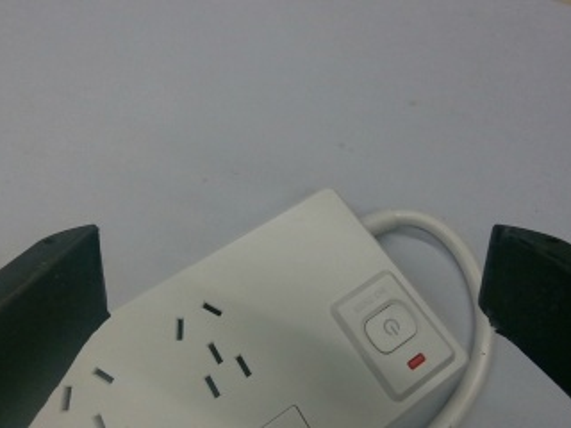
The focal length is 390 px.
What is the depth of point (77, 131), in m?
0.21
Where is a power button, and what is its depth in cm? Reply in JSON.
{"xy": [389, 325], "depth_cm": 13.9}
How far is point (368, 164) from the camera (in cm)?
20.2
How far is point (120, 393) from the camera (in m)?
0.13
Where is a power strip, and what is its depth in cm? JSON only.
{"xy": [288, 337], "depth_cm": 14.0}
